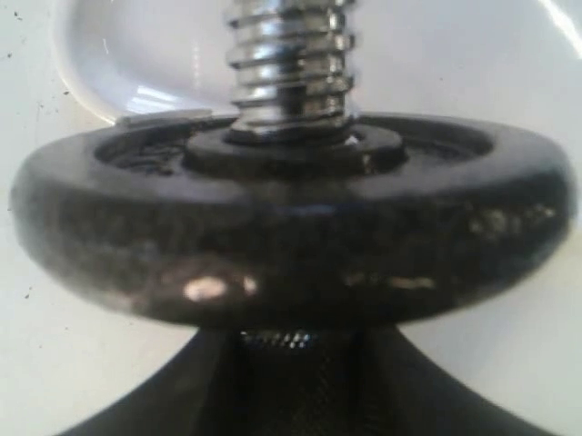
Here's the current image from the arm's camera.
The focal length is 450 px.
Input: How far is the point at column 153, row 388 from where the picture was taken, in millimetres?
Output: 70 mm.
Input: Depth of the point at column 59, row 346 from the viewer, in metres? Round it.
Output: 0.16 m.
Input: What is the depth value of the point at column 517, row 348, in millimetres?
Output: 194 mm.
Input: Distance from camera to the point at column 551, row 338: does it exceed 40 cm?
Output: No.
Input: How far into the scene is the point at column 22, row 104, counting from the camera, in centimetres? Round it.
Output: 15 cm.
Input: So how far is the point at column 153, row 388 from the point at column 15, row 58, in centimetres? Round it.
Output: 13 cm.
